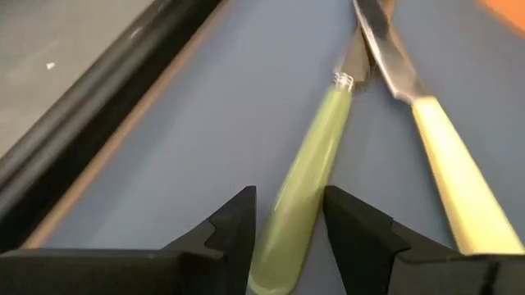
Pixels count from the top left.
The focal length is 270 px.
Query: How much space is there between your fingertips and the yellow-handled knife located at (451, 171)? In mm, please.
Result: roughly 64 millimeters
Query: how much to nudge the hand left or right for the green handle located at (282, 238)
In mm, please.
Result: 3 millimeters left
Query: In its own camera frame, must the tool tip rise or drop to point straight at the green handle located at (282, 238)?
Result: down
